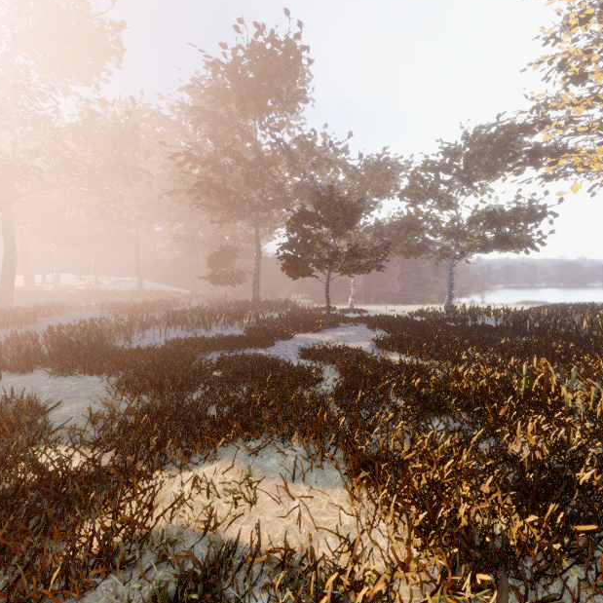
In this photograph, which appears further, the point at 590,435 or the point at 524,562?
the point at 590,435

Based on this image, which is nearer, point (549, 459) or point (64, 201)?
point (549, 459)

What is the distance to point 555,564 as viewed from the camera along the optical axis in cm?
342

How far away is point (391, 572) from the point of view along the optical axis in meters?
3.01

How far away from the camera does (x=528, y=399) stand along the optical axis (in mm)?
7524

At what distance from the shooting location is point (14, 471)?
4967mm

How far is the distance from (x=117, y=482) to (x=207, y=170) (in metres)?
33.1

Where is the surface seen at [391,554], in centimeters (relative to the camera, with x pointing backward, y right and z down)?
(-356, 101, 285)

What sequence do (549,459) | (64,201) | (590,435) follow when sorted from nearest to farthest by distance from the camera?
1. (549,459)
2. (590,435)
3. (64,201)

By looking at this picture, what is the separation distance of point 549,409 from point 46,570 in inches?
334

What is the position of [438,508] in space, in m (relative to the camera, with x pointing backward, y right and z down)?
(-3.72, 1.62, 2.43)

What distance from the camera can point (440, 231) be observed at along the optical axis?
29.5 metres

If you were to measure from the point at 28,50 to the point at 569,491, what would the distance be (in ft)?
163

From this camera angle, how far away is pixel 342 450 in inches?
207

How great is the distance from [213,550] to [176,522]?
1.76 feet

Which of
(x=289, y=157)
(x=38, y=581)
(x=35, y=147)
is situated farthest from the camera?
(x=35, y=147)

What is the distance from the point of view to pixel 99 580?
10.8 ft

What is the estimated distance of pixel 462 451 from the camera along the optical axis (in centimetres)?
526

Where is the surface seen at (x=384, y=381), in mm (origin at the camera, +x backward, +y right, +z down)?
(-8875, 2341, 2247)

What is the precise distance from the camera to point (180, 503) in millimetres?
4180

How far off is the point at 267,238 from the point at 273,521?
6209 cm

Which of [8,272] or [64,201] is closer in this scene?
[8,272]

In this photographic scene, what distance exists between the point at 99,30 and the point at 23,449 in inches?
1960
